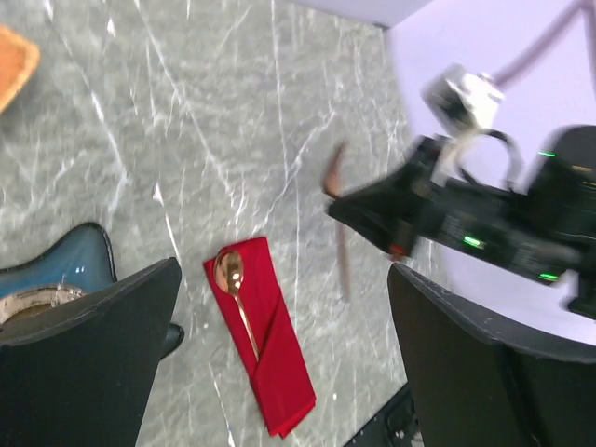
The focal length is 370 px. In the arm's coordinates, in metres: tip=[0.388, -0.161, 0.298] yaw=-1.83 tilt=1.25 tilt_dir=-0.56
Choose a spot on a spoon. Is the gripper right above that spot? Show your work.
Spoon: pixel (228, 270)
Going straight down, the gripper lands at: (98, 294)
Gap right in the image ~ 0.130 m
Gap up in the image ~ 0.035 m
Image right, in the arm's axes = (cos(yaw), sin(yaw)) = (cos(-1.83), sin(-1.83)) = (-0.256, -0.967)
Image up, in the arm's axes = (-sin(yaw), cos(yaw)) = (0.967, -0.256)
Move = gap right * image right + gap up * image up = 0.130 * (-0.256, -0.967) + 0.035 * (0.967, -0.256) = (0.001, -0.135) m
Target = tip + move = (0.388, -0.161) + (0.001, -0.135) = (0.389, -0.296) m
Length of the move = sqrt(0.001**2 + (-0.135)**2) = 0.135 m
Lined up (within 0.02 m)? 0.135 >= 0.02, so no
